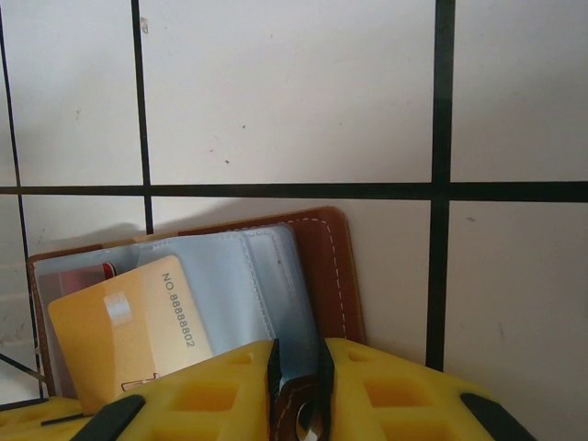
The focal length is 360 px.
Which lies at the greater depth: pixel x=376, y=323 or the tan card near x=130, y=332?
the tan card near x=130, y=332

How far do you reckon the tan card near x=130, y=332 is from pixel x=65, y=310?
roughly 0.024 meters

How far back from pixel x=314, y=367 is pixel x=65, y=310 along the optical axis?
roughly 0.025 meters

camera to pixel x=334, y=208 distance pls
roughly 0.093 meters

